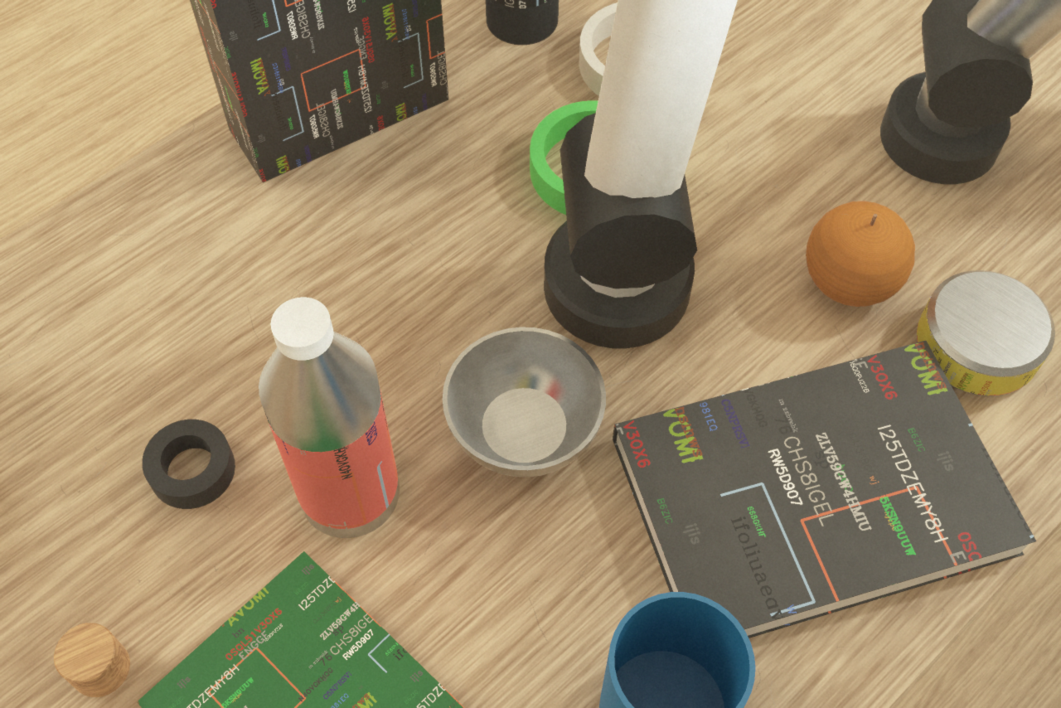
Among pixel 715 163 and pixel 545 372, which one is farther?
pixel 715 163

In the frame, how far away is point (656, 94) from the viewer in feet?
2.195

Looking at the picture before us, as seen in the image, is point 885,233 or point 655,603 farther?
point 885,233

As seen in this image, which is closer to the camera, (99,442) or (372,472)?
(372,472)

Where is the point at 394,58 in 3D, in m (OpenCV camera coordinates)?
(-0.100, -0.217, 0.905)

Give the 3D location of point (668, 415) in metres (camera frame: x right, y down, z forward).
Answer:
(0.090, 0.040, 0.803)

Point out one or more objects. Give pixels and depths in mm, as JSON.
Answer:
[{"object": "bottle", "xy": [329, 422], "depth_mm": 658}]

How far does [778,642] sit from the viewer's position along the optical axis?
2.457ft

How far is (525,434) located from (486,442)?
0.087 ft

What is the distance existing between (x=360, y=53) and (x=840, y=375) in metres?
0.405

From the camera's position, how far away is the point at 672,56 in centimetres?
64.4

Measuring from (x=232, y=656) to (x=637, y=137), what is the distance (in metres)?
0.385

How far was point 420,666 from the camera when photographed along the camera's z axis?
0.727m

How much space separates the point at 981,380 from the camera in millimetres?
818

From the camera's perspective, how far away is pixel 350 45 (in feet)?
2.856

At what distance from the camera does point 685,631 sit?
0.706 m

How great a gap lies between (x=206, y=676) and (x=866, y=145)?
61.4 centimetres

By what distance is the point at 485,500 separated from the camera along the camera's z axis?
31.37 inches
